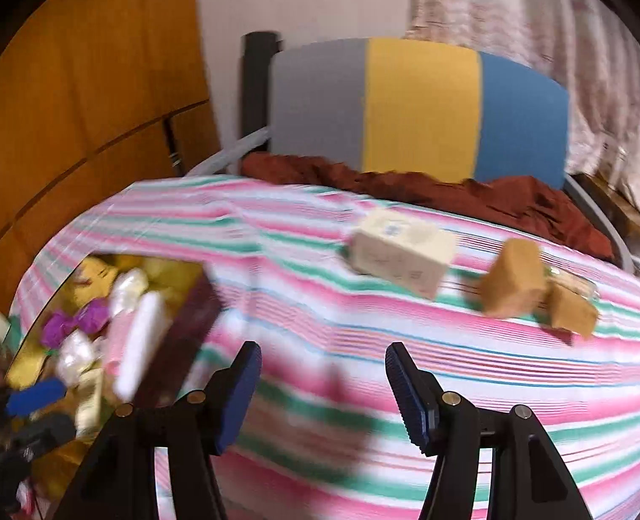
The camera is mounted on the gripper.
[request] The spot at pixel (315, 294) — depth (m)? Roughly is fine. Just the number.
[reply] 0.25
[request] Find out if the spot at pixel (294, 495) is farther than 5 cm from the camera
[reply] Yes.
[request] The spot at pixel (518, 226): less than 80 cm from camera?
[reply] Yes.
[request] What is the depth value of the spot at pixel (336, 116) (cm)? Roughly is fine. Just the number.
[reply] 80
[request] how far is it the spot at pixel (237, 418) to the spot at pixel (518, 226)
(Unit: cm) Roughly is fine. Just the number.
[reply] 45
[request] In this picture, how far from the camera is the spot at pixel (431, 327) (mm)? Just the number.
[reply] 214
